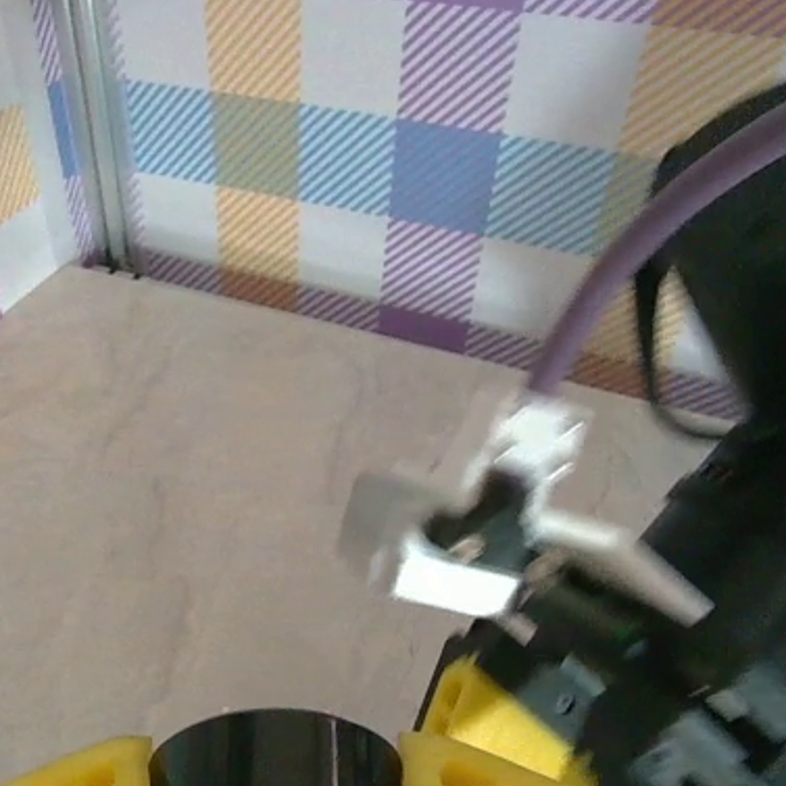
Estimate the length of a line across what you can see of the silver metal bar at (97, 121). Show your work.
True size: about 4.9 cm
Endpoints: (73, 125), (125, 117)
Apparent size = sqrt((125 - 73)^2 + (125 - 117)^2) = 53 px
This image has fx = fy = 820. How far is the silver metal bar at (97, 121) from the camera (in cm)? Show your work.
Distance = focal length * true size / apparent size = 820 * 4.9 / 53 = 75.8 cm
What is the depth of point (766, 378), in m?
0.18
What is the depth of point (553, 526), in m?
0.19
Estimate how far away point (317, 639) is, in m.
0.49
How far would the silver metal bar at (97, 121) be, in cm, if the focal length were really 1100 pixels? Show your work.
Distance = focal length * true size / apparent size = 1100 * 4.9 / 53 = 101.7 cm
